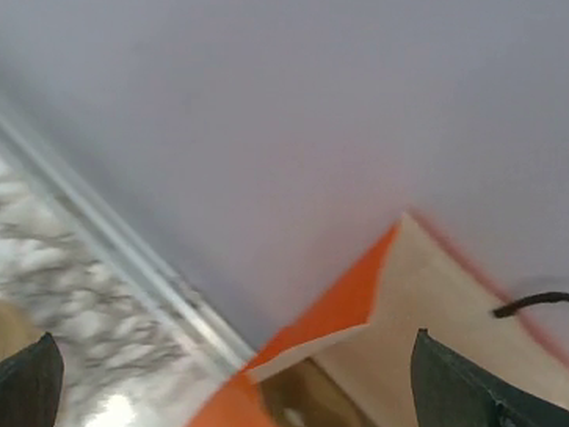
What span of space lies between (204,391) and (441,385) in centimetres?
38.7

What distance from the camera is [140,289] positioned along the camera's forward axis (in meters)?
0.51

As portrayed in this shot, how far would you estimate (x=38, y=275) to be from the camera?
485 mm

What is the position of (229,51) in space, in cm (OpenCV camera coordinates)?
(-2.6, -7.4, 29.2)

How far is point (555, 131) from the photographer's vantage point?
205 millimetres

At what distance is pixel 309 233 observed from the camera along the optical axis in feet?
1.12

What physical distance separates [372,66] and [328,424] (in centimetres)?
31.4

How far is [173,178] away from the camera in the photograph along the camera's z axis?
0.42 m

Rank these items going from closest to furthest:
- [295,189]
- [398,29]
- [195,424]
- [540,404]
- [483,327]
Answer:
[540,404] → [398,29] → [483,327] → [295,189] → [195,424]

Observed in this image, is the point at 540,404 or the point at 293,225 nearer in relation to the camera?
the point at 540,404

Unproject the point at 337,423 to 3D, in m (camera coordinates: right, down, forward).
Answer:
(0.041, 0.162, 0.464)

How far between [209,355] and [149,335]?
0.170ft

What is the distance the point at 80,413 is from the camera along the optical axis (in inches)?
17.74

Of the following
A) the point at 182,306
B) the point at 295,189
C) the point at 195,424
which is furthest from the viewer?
the point at 182,306

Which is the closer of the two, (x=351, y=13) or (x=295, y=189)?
(x=351, y=13)

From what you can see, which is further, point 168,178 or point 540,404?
point 168,178

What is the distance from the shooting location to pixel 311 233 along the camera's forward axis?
343mm

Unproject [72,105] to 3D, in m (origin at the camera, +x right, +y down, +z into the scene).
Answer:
(-0.160, -0.080, 0.466)

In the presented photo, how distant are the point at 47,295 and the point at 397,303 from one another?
0.980ft

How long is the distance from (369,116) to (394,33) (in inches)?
1.62

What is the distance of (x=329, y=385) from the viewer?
1.512 feet

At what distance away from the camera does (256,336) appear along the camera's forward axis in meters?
0.50

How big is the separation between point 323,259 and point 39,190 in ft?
0.95
